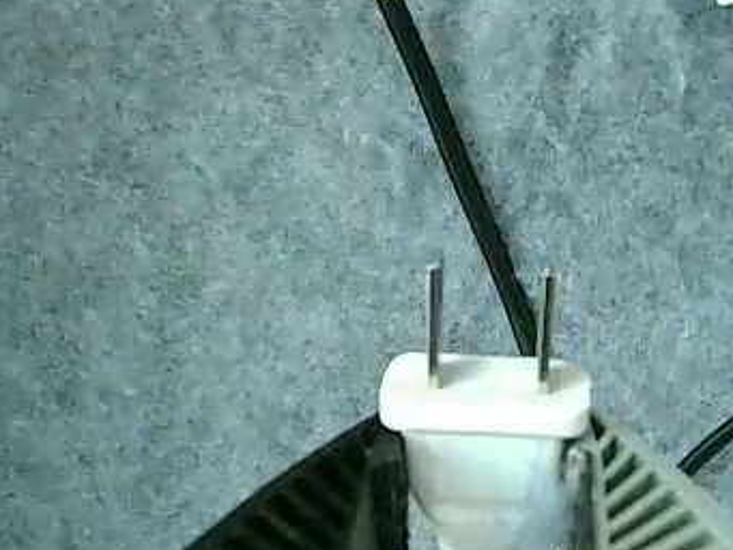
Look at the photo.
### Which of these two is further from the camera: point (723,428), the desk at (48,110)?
The desk at (48,110).

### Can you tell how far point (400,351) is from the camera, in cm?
22.3cm.

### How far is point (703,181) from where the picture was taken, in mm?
193mm.

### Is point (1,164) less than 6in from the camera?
Nope.

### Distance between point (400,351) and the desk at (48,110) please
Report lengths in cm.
9.8cm.

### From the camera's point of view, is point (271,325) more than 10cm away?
Yep.

